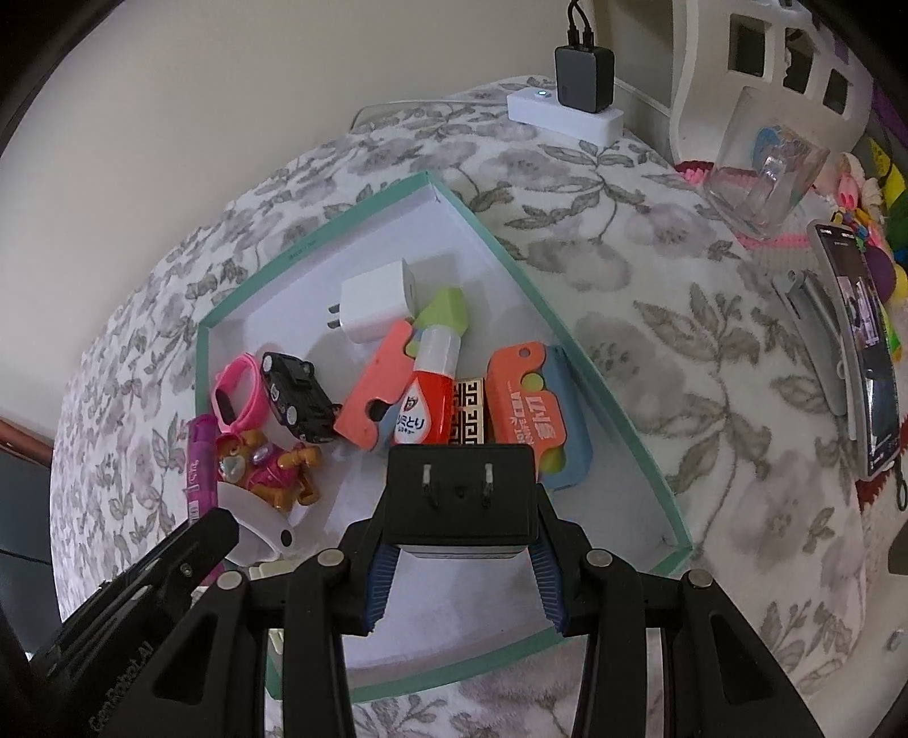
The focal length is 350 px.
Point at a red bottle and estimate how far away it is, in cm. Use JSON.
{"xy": [427, 406], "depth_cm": 15.4}
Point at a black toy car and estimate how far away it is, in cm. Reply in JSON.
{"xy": [301, 406], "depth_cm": 18.0}
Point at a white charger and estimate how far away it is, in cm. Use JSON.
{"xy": [376, 298], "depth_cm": 19.4}
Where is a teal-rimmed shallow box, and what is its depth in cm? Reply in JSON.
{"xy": [455, 621], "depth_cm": 15.1}
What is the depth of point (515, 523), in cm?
8.0
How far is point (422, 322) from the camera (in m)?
0.192
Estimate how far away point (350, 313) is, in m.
0.196
